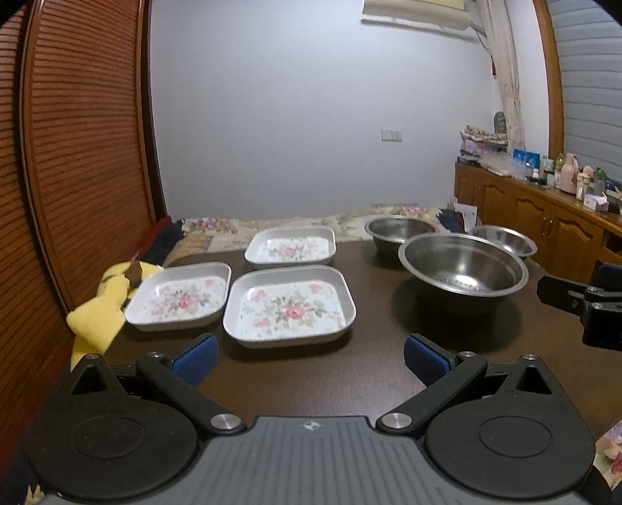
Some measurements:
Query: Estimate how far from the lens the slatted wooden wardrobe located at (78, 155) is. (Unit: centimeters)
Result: 66.0 cm
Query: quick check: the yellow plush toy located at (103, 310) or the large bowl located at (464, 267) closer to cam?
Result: the large bowl
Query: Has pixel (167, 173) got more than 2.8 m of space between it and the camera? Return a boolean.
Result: false
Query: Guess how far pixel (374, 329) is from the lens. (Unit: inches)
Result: 12.5 in
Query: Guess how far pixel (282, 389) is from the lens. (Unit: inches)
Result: 9.9 in
